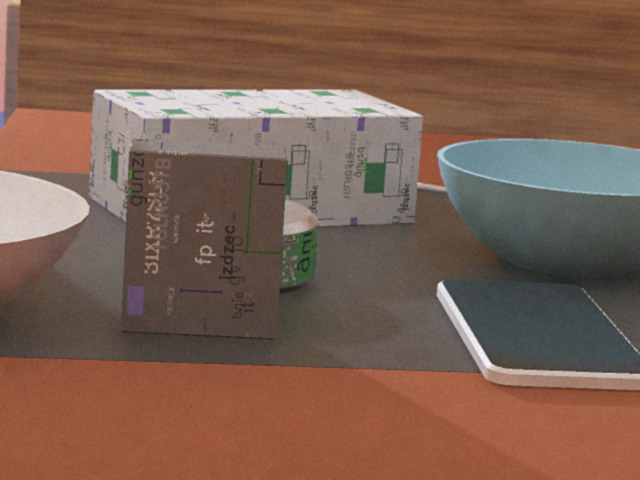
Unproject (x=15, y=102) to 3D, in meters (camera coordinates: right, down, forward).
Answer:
(-0.607, -0.274, 3.814)

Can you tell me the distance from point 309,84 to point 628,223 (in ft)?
1.91

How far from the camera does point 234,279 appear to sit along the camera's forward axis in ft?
2.79

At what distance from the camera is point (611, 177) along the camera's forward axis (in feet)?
3.60

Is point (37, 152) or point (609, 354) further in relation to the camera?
point (37, 152)

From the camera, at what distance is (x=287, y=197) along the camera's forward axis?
1.08 metres

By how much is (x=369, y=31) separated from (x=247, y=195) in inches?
26.94

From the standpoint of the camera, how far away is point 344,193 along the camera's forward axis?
1.09 metres

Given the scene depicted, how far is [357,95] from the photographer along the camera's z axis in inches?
45.56

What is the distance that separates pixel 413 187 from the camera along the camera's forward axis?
110.9cm

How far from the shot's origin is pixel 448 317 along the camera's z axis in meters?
0.92

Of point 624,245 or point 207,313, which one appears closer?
point 207,313

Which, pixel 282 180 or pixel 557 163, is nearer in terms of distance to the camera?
pixel 282 180

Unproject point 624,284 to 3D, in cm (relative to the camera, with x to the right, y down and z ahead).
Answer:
(16.0, 2.3, 100.6)

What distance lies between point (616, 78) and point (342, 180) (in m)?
0.50

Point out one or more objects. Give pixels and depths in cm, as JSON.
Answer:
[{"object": "bowl", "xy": [549, 215], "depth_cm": 96.9}, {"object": "phone", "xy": [540, 336], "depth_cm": 86.5}]

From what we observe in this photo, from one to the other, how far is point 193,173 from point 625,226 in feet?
0.81

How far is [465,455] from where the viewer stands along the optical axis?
0.72 m
